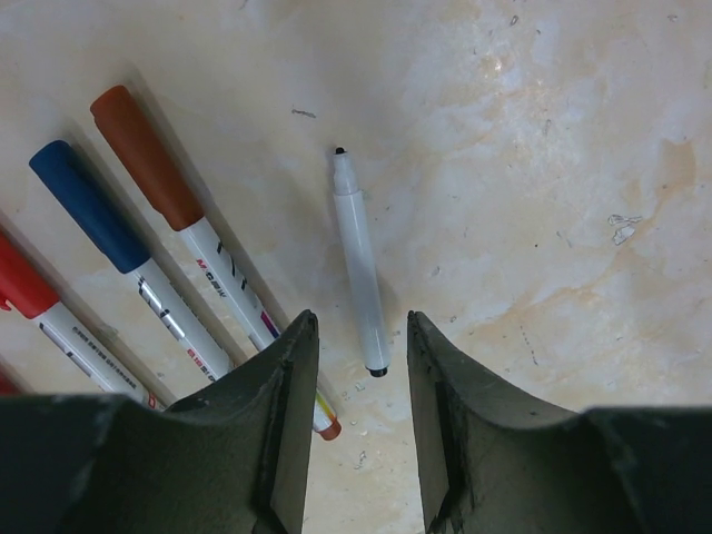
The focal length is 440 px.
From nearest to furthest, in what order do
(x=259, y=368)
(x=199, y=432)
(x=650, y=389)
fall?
(x=199, y=432) → (x=259, y=368) → (x=650, y=389)

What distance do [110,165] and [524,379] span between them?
17.0 centimetres

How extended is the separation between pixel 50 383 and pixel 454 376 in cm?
15.9

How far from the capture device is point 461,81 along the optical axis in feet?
0.425

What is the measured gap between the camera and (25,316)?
141mm

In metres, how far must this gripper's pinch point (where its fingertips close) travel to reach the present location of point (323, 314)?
0.018

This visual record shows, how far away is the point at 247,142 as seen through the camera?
0.133 m

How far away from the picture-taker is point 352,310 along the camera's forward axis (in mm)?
160

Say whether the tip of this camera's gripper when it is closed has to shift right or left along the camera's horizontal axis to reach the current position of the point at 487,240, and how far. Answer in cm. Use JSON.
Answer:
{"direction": "right", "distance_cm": 4.3}

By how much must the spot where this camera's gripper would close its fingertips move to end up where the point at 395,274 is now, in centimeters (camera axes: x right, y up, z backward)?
(1.1, 1.7, -0.6)

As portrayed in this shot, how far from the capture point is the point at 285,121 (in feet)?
0.430

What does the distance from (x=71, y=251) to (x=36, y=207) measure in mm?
17

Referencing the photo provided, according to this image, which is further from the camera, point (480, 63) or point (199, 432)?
point (480, 63)

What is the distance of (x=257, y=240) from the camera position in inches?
5.76

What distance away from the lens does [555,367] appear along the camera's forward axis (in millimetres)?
177

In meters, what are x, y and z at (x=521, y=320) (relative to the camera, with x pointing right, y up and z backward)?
(0.061, -0.020, -0.166)

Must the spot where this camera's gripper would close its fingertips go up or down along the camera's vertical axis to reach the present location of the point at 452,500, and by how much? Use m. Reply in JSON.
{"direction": "down", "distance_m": 0.019}

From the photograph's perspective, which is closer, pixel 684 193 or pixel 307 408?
pixel 307 408

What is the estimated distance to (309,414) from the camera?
11.7 cm

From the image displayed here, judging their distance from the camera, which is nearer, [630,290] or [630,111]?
[630,111]

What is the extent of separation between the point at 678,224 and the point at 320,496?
18.5 centimetres

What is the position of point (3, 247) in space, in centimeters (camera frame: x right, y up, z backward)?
(-11.3, 0.6, -13.5)

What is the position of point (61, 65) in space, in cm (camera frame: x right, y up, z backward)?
(-8.4, 5.7, -12.1)

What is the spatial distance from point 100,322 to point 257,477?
4.75 inches

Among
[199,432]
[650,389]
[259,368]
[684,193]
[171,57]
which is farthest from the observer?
[650,389]

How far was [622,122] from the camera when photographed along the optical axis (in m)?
0.138

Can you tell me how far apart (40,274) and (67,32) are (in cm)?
7.7
